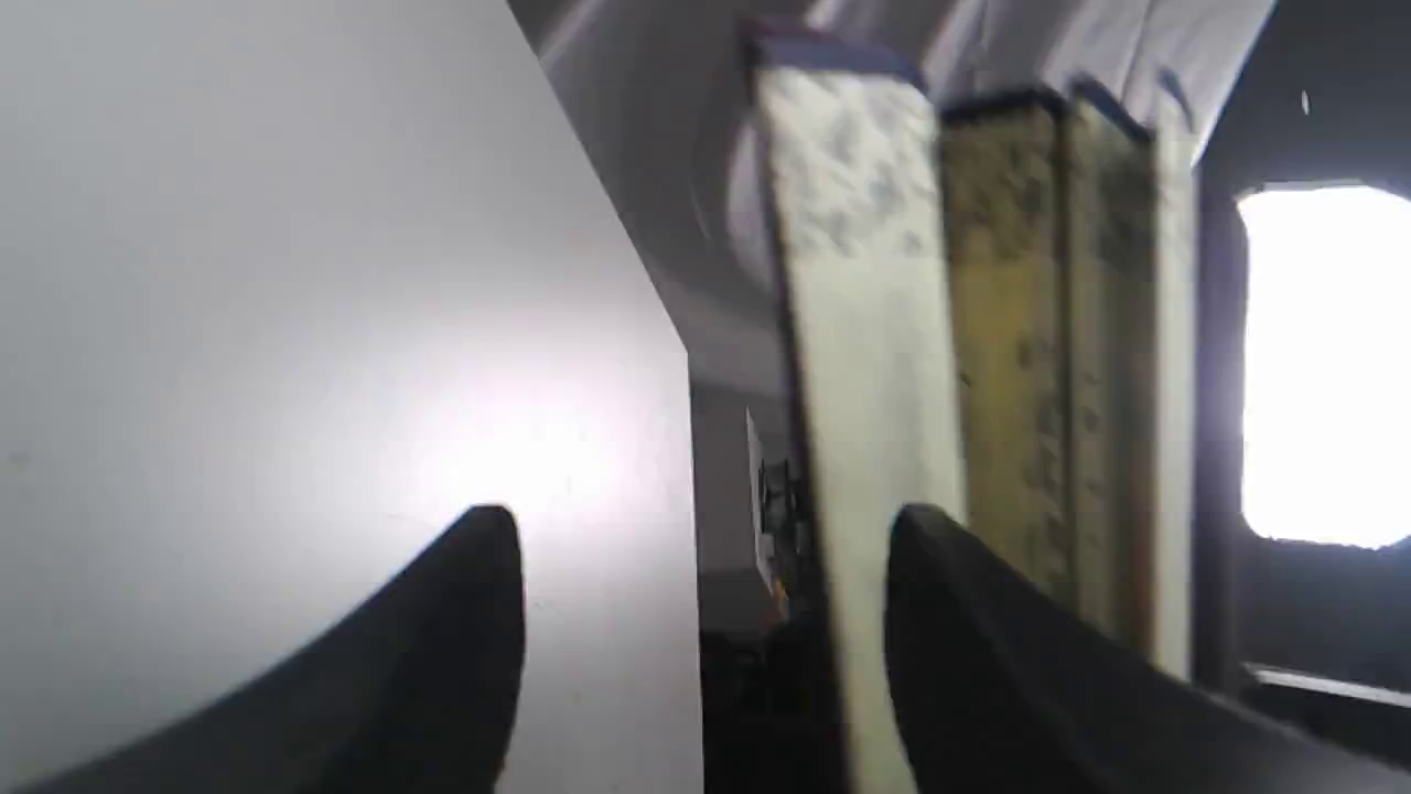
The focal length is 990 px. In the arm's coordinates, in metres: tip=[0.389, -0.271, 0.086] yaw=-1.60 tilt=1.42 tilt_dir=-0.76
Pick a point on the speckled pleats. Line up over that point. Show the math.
Speckled pleats: at (872, 330)
Going straight down, the gripper lands: left of the picture
Error right in the picture ≈ 0.006 m
Error up in the picture ≈ 0.034 m
Picture right, in the arm's axes = (cos(yaw), sin(yaw)) = (cos(-1.60), sin(-1.60)) = (-0.029, -1.000)
Picture up, in the arm's axes = (-sin(yaw), cos(yaw)) = (1.000, -0.029)
Move = error right * picture right + error up * picture up = 0.006 * (-0.029, -1.000) + 0.034 * (1.000, -0.029) = (0.034, -0.007) m
Goal = tip + move = (0.389, -0.271) + (0.034, -0.007) = (0.423, -0.278) m
Length of the move = sqrt(0.034^2 + (-0.007)^2) = 0.035 m
Lined up before the move (within 0.02 m)? 0.035 >= 0.02, so no
